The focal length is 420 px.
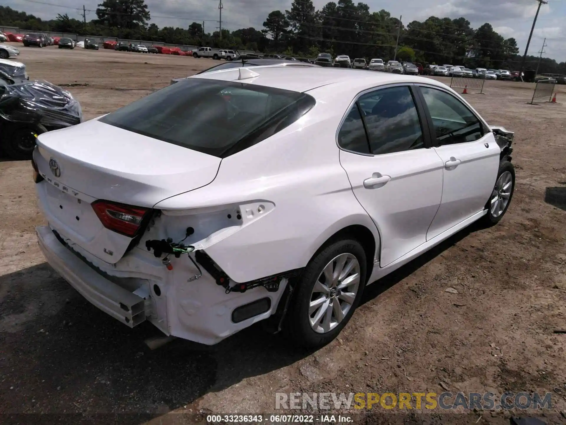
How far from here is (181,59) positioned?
54.1 m

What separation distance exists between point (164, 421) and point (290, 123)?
180 centimetres

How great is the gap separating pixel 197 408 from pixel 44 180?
180 cm

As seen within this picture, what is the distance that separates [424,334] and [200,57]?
67430 millimetres

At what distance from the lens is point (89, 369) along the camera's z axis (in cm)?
256

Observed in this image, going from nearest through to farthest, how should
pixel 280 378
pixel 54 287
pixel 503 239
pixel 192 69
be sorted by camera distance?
pixel 280 378 < pixel 54 287 < pixel 503 239 < pixel 192 69

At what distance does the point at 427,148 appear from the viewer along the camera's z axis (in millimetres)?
3381

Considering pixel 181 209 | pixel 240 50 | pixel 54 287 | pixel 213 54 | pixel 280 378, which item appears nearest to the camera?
pixel 181 209

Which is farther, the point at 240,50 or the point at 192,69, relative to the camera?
the point at 240,50

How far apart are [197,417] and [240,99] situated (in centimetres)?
198

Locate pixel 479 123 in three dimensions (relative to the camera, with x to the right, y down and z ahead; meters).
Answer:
(2.01, -0.91, 4.27)

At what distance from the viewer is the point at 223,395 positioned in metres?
2.43

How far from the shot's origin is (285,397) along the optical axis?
2451 mm

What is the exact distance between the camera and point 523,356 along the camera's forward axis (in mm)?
2906

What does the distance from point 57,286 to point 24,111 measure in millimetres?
4872

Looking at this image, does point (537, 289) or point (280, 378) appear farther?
point (537, 289)

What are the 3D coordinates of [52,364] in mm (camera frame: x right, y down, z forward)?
(-1441, 944, 2598)

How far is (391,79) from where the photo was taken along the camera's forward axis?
3.25 meters

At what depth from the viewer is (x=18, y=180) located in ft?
19.6

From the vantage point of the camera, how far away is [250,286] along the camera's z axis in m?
2.18

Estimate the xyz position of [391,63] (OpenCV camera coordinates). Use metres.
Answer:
(13.52, -18.68, 52.09)

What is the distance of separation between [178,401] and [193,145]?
4.80ft
